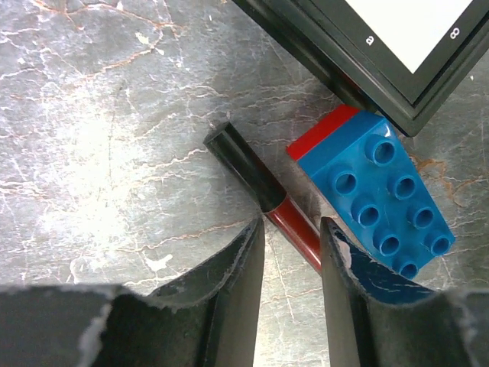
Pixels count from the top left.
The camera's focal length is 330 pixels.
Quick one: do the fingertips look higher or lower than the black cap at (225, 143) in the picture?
lower

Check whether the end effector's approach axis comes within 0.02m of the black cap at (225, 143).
nope

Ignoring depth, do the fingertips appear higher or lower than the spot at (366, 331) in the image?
higher

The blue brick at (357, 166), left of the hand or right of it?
right

